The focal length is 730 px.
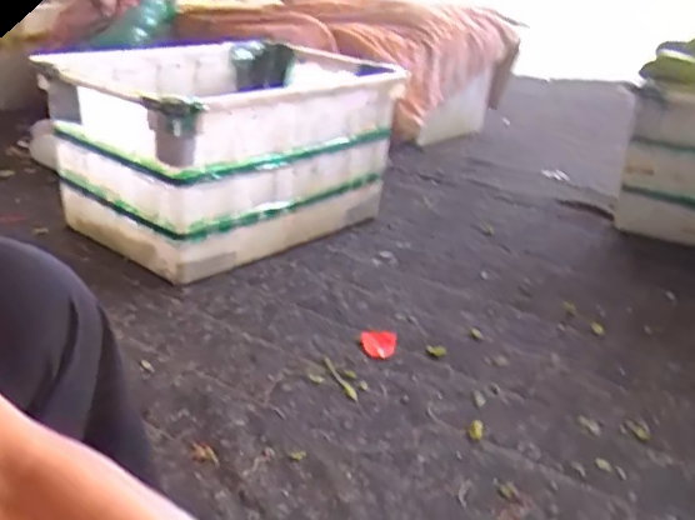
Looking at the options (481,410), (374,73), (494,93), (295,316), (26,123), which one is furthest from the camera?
(494,93)

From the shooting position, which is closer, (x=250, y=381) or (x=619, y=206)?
(x=250, y=381)

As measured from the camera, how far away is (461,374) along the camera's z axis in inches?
45.91

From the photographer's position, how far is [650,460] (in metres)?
1.011

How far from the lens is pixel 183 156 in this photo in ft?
4.154

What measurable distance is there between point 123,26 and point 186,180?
1301 millimetres

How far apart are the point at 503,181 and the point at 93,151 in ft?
4.083

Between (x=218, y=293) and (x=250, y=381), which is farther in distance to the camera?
(x=218, y=293)

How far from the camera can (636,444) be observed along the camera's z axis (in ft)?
3.463

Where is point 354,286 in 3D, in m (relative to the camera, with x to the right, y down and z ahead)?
(0.014, 0.054, 1.457)

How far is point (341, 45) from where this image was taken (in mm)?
2126

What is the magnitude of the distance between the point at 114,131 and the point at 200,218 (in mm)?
246

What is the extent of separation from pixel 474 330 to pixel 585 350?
0.676 ft

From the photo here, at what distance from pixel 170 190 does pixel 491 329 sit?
0.651 metres

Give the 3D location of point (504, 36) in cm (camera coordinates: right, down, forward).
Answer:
(57.2, -81.4, 265.2)

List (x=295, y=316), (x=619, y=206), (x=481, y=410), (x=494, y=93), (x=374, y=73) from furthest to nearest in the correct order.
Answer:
1. (x=494, y=93)
2. (x=619, y=206)
3. (x=374, y=73)
4. (x=295, y=316)
5. (x=481, y=410)

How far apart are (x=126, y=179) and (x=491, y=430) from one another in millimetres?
830

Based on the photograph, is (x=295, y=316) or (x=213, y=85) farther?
(x=213, y=85)

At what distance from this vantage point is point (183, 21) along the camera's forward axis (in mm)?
2302

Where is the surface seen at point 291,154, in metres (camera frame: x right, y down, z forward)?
(-0.115, -0.219, 1.507)

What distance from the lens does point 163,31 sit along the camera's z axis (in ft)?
7.511

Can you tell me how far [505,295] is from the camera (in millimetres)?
1488

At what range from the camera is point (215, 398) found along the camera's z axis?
1088mm
